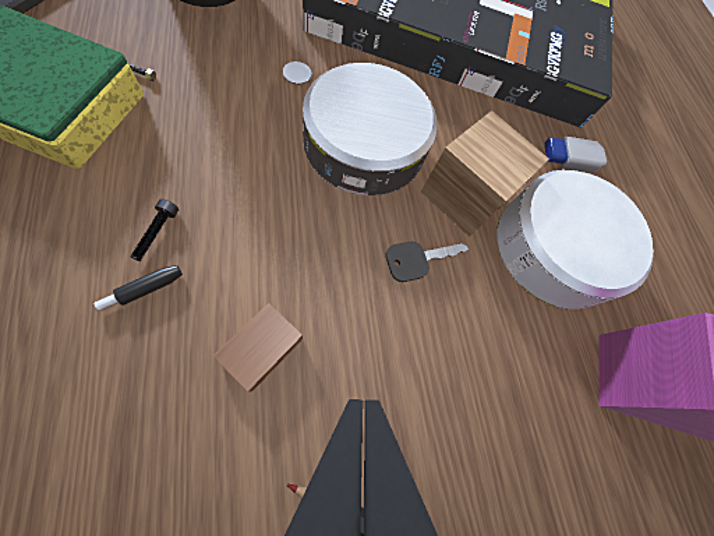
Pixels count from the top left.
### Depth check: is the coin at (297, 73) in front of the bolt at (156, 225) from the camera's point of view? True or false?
False

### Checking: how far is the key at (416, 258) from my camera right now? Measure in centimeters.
Roughly 21.2 centimetres

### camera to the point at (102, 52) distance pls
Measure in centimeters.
Roughly 20.1 centimetres

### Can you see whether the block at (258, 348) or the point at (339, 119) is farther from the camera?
The point at (339, 119)

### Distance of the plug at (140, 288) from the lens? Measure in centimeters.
Roughly 17.7 centimetres

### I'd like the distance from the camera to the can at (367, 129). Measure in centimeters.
Roughly 20.2 centimetres

